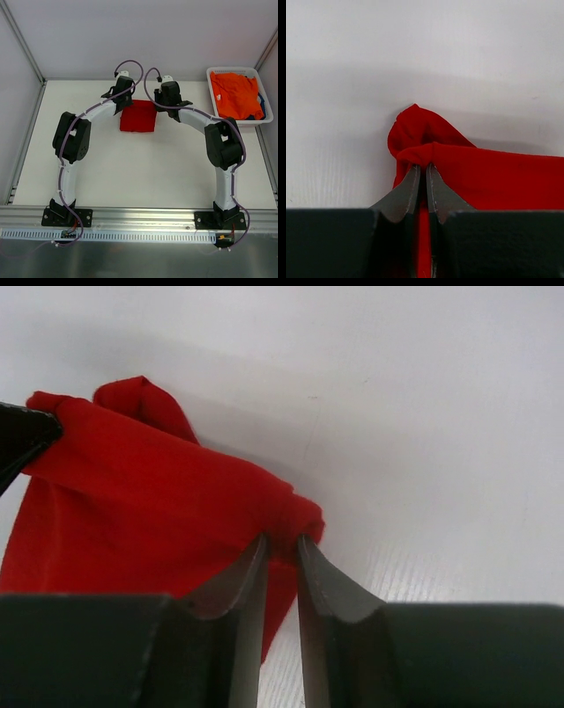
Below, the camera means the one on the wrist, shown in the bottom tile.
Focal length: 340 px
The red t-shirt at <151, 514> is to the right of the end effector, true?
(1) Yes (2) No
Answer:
2
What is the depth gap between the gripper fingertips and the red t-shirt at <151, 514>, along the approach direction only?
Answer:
0.019 m
